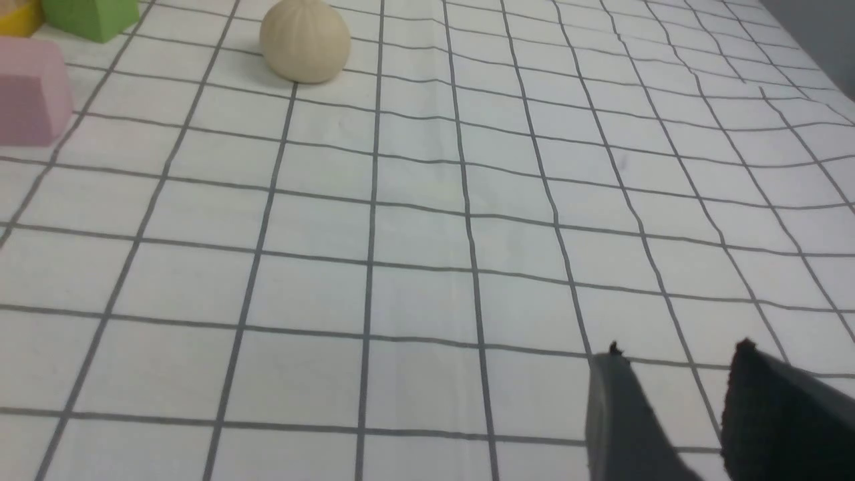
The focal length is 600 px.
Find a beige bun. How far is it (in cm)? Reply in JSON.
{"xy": [304, 35], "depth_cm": 33.6}
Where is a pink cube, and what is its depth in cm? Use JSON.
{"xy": [34, 74], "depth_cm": 25.8}
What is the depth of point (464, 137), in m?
0.35
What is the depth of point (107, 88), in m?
0.32
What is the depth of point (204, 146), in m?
0.30
